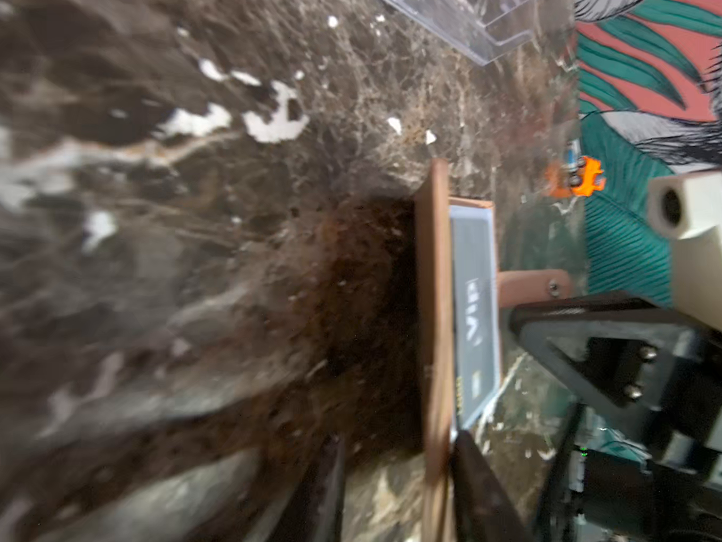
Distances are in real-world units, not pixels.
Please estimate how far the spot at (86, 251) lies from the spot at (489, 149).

Best guess: 209 mm.

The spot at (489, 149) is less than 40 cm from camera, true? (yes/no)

Yes.

